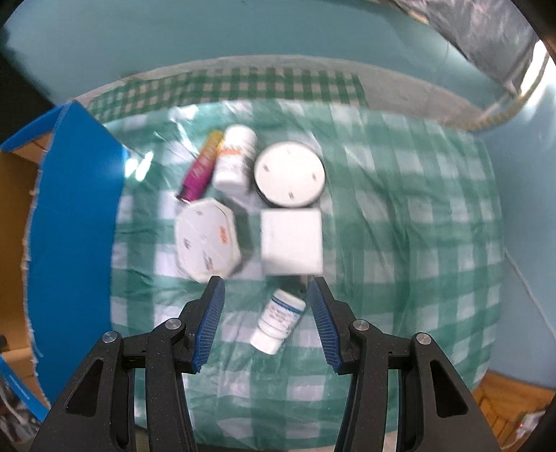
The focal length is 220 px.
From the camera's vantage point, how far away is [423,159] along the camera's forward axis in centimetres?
21.2

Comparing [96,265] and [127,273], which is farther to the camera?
[127,273]

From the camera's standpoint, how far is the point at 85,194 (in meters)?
0.14

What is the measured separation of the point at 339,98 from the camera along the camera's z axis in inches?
23.98

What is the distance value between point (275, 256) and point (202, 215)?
0.223ft

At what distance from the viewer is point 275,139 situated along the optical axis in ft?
0.69

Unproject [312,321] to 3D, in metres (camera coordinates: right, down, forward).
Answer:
(0.031, 0.082, 0.178)

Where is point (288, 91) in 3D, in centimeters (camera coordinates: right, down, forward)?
(3.8, -43.1, 61.4)

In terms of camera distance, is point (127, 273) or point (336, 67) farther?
point (336, 67)

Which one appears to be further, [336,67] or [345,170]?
[336,67]

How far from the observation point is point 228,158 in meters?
0.17

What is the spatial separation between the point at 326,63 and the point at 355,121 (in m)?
0.59

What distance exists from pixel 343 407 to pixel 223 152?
269 mm

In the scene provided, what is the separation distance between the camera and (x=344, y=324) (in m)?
0.08

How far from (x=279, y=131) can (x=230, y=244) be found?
0.409ft

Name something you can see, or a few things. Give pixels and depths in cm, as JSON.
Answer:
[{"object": "pink tube", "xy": [200, 167], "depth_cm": 19.1}, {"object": "blue label", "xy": [280, 320], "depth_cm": 15.3}, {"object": "octagonal white box", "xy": [208, 241], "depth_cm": 16.8}, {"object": "round white-lidded jar", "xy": [289, 174], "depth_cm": 17.4}, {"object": "orange label", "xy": [235, 159], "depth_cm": 17.2}, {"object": "white square box", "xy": [290, 241], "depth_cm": 16.5}]

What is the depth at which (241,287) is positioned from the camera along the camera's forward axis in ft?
0.60

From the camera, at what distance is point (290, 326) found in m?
0.16
